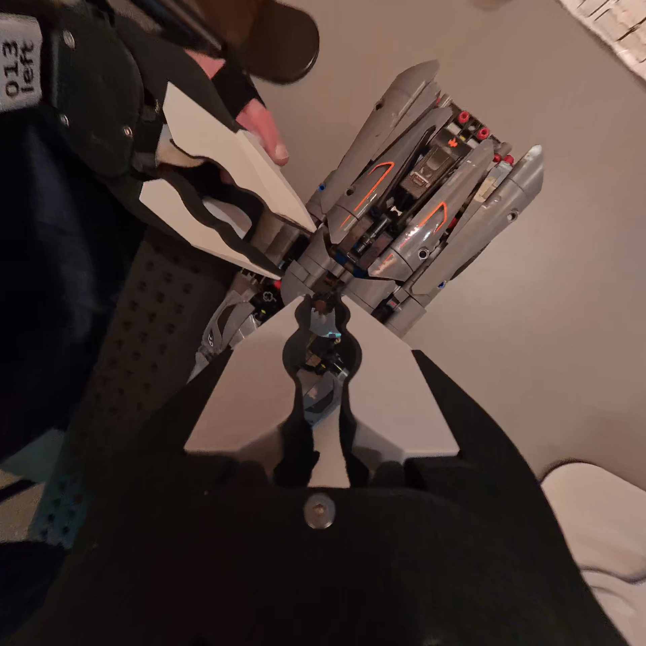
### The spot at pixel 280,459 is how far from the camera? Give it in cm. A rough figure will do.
7 centimetres

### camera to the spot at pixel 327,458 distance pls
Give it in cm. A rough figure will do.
26 centimetres

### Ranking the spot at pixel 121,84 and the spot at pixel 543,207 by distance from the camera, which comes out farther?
the spot at pixel 543,207

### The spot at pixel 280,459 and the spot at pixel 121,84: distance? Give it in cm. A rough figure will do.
20 centimetres

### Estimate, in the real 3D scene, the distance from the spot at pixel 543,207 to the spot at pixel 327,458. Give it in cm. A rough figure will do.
29 centimetres

